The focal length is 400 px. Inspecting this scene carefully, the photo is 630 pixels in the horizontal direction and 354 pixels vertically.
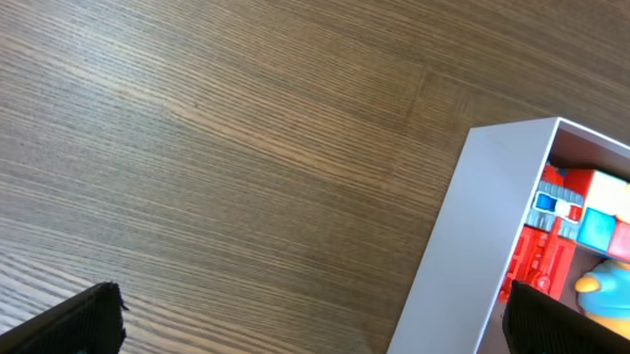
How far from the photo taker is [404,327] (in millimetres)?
285

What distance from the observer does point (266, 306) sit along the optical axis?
0.283 meters

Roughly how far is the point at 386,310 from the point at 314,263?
6.4cm

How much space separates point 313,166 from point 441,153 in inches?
3.76

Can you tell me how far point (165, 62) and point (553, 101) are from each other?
0.943ft

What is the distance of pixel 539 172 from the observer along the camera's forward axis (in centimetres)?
20.3

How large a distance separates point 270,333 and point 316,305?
38mm

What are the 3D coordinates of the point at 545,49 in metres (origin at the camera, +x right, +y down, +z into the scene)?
(0.177, -0.098, 0.301)

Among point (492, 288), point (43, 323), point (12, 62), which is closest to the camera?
point (43, 323)

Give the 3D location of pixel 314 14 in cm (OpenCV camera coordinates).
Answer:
(0.0, -11.5, 27.8)

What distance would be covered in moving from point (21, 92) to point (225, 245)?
0.166 metres

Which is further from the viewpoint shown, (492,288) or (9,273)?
(9,273)

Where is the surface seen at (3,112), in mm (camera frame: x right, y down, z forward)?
(-202, -42, 256)

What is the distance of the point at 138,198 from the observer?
0.882 feet

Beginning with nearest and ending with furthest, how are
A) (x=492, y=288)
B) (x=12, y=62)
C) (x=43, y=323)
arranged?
1. (x=43, y=323)
2. (x=492, y=288)
3. (x=12, y=62)

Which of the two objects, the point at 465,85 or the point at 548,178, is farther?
the point at 465,85

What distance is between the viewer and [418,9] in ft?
0.941

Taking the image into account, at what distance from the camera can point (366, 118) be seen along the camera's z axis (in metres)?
0.285

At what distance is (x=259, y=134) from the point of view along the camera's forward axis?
277 millimetres

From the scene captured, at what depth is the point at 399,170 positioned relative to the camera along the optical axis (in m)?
0.290

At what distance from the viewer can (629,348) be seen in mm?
64

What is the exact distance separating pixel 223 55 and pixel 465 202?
191 millimetres

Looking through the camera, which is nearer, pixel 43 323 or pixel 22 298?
pixel 43 323
